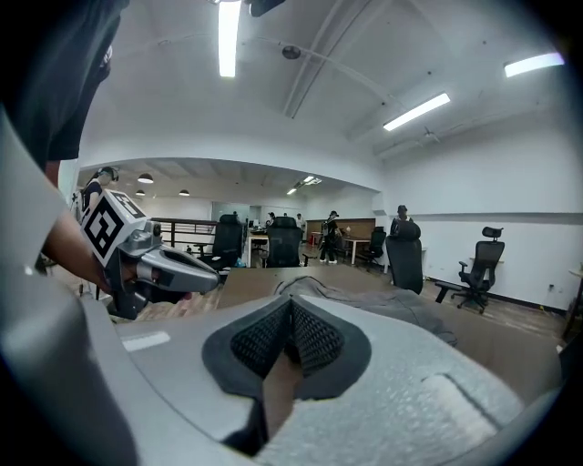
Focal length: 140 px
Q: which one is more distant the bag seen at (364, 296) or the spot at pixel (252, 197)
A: the spot at pixel (252, 197)
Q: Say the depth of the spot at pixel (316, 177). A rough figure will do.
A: 2.8 m
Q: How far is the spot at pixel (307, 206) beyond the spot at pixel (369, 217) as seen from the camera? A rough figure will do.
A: 1.5 m
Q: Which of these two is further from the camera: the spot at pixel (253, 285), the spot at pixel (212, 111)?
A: the spot at pixel (212, 111)
